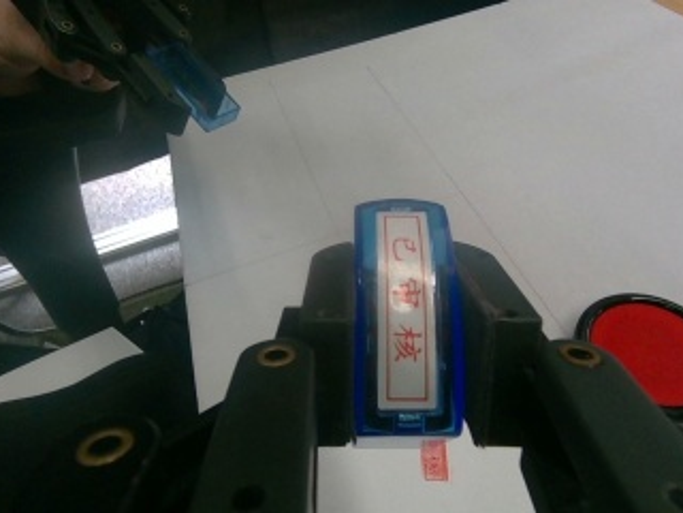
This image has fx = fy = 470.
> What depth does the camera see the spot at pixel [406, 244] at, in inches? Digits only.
3.7
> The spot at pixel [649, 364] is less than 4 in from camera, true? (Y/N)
N.
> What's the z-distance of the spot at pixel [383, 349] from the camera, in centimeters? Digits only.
8.7
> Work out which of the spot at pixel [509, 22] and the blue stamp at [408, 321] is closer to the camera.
blue stamp at [408, 321]
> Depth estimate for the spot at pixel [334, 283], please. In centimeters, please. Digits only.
9.0
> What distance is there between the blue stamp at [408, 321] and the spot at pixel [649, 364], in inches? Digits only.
7.5
